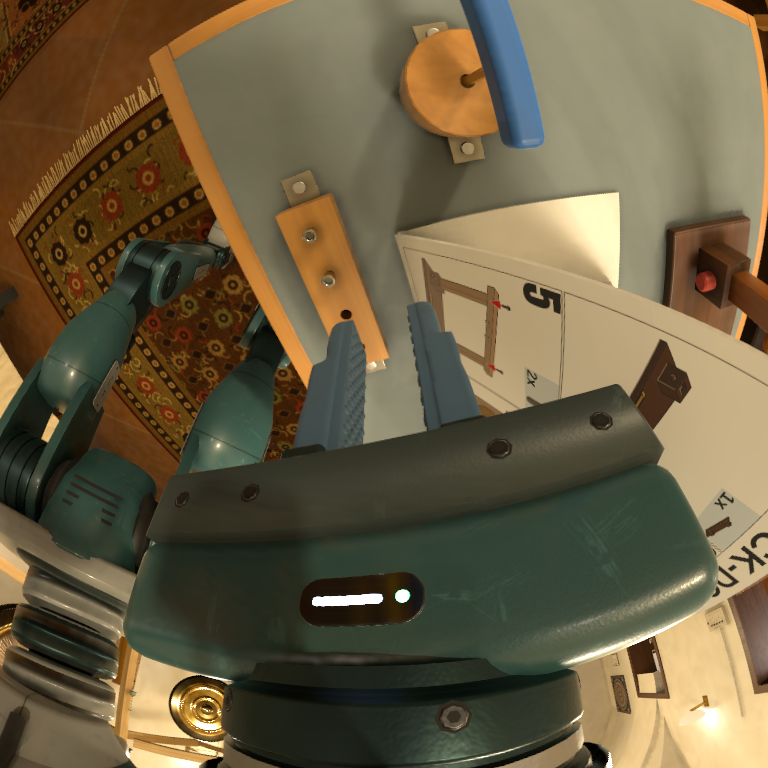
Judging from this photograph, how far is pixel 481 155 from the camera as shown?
0.654 ft

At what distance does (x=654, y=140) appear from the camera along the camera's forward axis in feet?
0.570

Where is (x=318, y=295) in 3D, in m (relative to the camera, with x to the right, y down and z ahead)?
(-0.049, -0.066, 0.251)

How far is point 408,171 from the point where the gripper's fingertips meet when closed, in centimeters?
13.9

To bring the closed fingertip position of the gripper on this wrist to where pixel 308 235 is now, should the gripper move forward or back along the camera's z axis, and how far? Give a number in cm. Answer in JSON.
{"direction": "forward", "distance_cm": 6.2}

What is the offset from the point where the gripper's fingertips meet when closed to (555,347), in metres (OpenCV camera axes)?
(0.088, 0.004, 0.012)

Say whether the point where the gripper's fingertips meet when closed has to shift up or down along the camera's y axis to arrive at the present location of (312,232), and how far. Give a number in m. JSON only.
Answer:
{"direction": "up", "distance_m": 0.076}

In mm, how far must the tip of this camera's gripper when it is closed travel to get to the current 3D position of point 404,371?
173

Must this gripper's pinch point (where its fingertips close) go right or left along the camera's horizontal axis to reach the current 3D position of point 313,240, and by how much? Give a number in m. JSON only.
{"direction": "left", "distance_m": 0.047}

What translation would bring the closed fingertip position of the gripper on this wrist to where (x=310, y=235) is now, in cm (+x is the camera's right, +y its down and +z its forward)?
(-5.0, -7.6, 6.2)

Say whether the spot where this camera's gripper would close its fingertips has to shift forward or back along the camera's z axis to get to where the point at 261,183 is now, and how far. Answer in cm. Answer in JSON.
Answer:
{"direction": "forward", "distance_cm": 5.7}

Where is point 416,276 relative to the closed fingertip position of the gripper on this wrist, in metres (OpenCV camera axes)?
(0.023, -0.056, 0.094)

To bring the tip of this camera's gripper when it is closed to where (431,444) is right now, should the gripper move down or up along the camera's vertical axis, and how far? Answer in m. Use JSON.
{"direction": "down", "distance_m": 0.035}

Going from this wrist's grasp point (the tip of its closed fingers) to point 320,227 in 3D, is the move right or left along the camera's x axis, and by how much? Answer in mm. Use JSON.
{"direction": "left", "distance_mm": 44}

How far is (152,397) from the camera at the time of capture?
131.6cm

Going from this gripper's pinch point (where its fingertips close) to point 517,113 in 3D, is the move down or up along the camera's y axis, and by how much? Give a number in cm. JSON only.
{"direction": "up", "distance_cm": 8.2}

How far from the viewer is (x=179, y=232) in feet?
2.910
